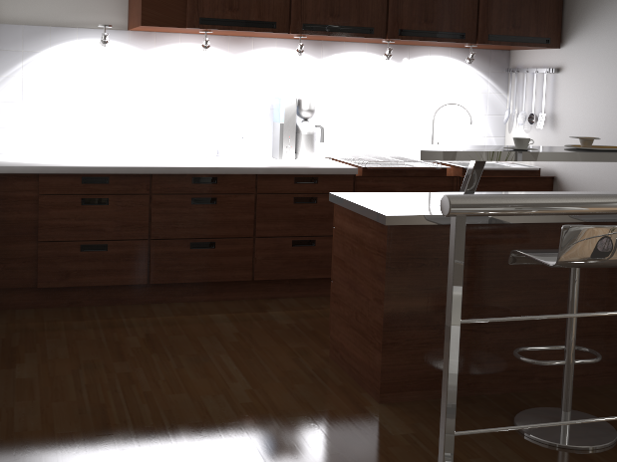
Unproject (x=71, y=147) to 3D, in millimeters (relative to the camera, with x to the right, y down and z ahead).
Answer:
(-1468, -515, 5357)

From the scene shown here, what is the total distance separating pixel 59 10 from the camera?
520 centimetres

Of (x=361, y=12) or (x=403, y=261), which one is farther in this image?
(x=361, y=12)

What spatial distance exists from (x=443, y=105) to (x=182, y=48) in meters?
1.76

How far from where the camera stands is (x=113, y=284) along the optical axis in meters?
4.96

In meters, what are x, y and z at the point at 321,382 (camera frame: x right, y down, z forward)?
(0.06, 0.66, 3.92)

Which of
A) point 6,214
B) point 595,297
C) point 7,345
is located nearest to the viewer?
point 595,297

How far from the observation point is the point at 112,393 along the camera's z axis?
368 cm

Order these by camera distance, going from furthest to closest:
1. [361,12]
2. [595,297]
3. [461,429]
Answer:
[361,12] → [595,297] → [461,429]

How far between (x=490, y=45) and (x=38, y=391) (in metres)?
3.47

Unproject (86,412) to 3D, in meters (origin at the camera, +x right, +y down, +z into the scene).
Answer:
(-0.87, 0.70, 3.47)

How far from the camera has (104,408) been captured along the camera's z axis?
352cm

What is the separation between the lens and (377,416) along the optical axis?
3.56m

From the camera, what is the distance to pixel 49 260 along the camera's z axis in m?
4.82

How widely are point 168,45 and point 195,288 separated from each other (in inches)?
60.9

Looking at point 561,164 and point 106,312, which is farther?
point 561,164

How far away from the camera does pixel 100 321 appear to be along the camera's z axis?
185 inches

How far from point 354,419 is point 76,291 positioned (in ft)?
6.83

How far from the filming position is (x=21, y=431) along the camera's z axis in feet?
10.7

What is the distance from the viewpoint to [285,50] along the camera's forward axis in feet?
18.6

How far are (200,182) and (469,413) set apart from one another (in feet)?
7.02

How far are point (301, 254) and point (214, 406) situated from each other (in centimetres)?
182

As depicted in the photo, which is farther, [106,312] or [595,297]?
[106,312]
